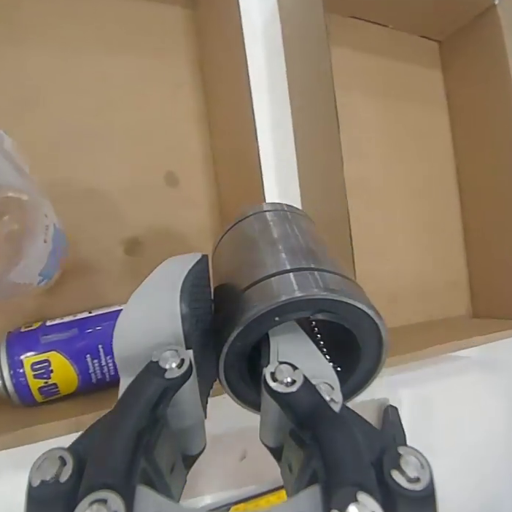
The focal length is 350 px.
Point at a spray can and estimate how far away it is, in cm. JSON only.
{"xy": [55, 358], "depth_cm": 18.5}
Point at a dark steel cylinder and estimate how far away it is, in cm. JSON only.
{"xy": [275, 273], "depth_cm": 11.4}
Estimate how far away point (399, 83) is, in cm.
34.2
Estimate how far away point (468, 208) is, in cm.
36.0
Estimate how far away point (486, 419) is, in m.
0.372
